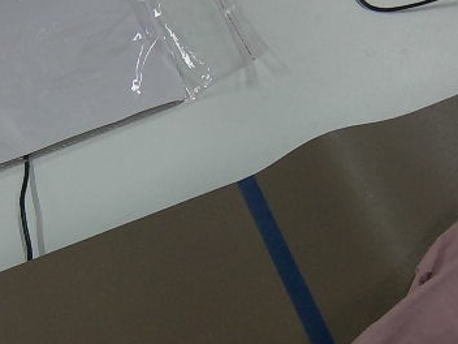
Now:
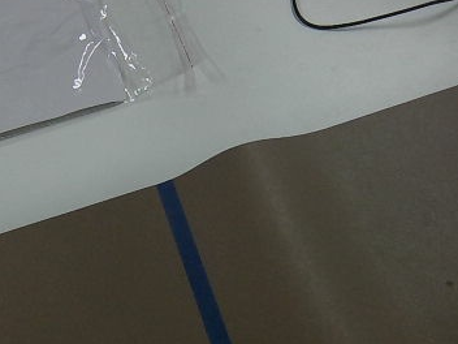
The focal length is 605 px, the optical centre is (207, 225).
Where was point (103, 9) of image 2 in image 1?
[156, 8]
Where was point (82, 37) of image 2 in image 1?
[137, 37]
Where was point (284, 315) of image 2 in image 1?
[391, 316]
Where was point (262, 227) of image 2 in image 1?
[356, 221]
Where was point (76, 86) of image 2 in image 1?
[134, 88]
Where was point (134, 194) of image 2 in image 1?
[215, 194]
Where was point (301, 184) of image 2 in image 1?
[395, 172]
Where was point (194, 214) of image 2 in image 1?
[281, 211]
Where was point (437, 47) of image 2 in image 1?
out of view
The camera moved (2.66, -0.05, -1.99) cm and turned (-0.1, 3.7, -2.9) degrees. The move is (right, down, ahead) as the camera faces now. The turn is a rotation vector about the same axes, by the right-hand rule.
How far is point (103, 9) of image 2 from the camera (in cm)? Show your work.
In image 1: (156, 8)
Lens distortion: small
With the camera's turn undone = (156, 8) rotated by (0.1, -3.7, 2.9) degrees = (128, 2)
Shift in x = 128 - 103 = 25 px
Pixels from centre = 128 - 207 = -79 px
Depth = (focal length * move right - pixels from centre * move ahead) / shift = (605 * 2.66 - (-79) * (-1.99)) / 25 = (1609.3 - 157.21) / 25 = 1452.09 / 25 = 58.1 cm
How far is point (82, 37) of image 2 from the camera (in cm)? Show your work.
In image 1: (137, 37)
Lens distortion: small
With the camera's turn undone = (137, 37) rotated by (0.1, -3.7, 2.9) degrees = (107, 30)
Shift in x = 107 - 82 = 25 px
Pixels from centre = 107 - 207 = -100 px
Depth = (focal length * move right - pixels from centre * move ahead) / shift = (605 * 2.66 - (-100) * (-1.99)) / 25 = (1609.3 - 199) / 25 = 1410.3 / 25 = 56.4 cm
